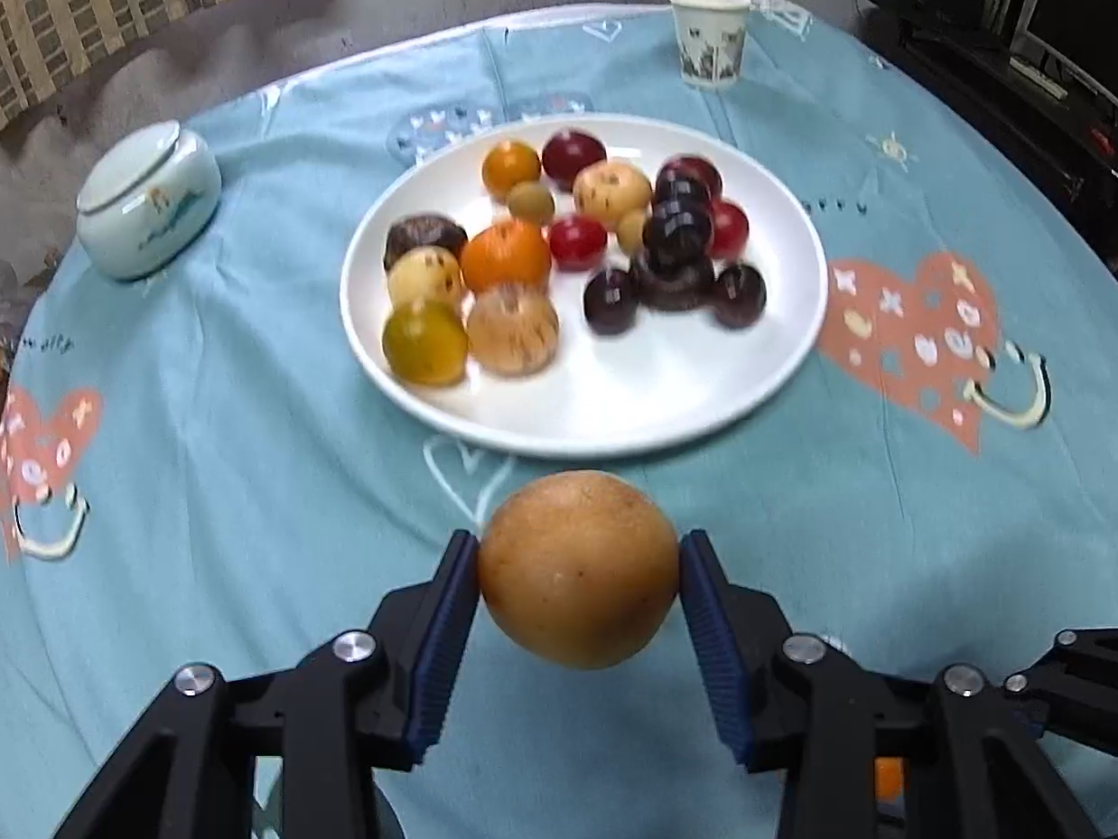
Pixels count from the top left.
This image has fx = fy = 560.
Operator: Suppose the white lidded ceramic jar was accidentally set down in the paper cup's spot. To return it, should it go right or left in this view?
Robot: Left
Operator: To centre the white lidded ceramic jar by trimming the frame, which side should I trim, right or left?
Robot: Right
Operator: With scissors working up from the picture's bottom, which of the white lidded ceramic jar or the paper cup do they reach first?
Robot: The white lidded ceramic jar
